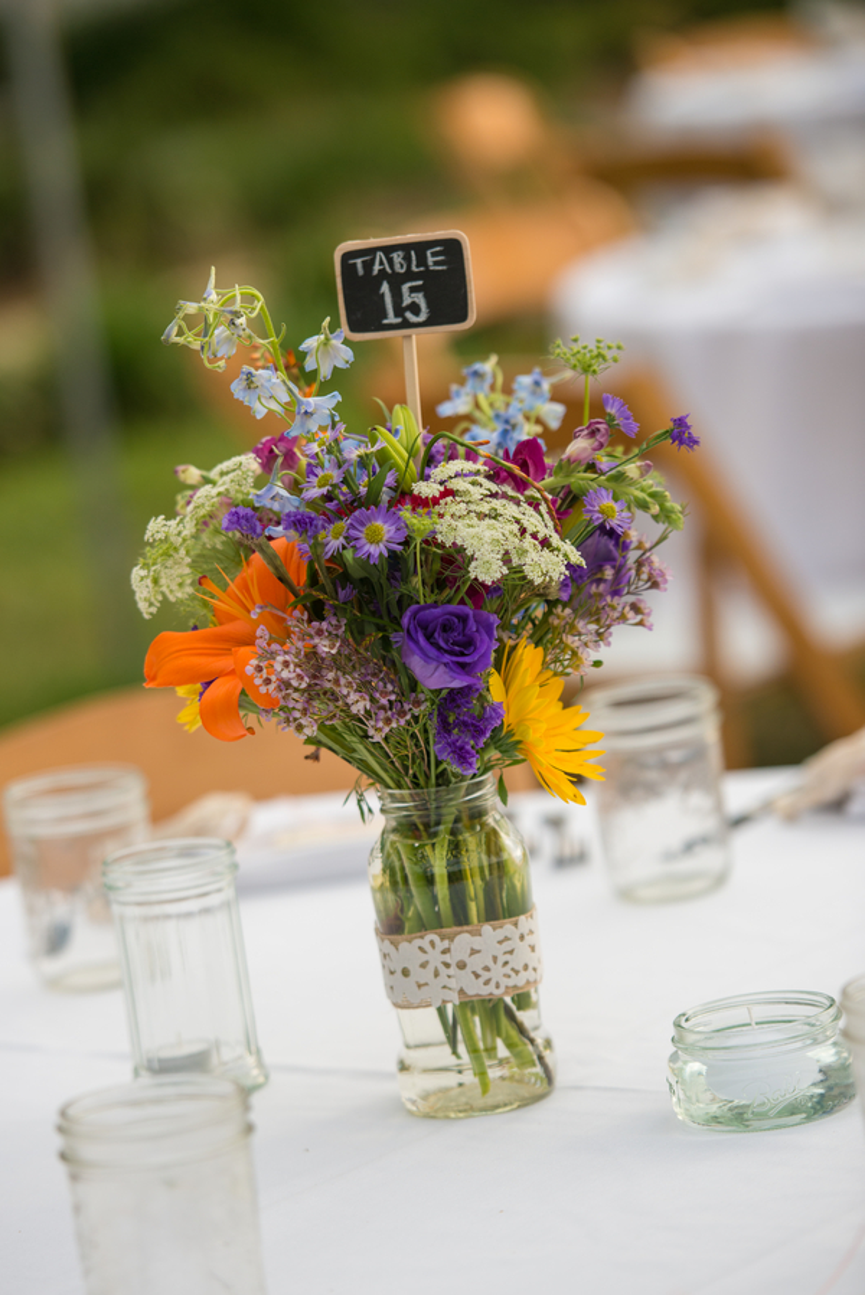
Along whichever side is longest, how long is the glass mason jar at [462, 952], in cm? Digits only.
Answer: 15
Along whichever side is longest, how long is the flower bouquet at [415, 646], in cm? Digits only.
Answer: 35
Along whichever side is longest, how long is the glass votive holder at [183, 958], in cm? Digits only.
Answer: 11
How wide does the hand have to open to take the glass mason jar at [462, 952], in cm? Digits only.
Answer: 7
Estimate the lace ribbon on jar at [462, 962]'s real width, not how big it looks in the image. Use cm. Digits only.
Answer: 3
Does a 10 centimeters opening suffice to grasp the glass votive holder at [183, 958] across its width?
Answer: yes
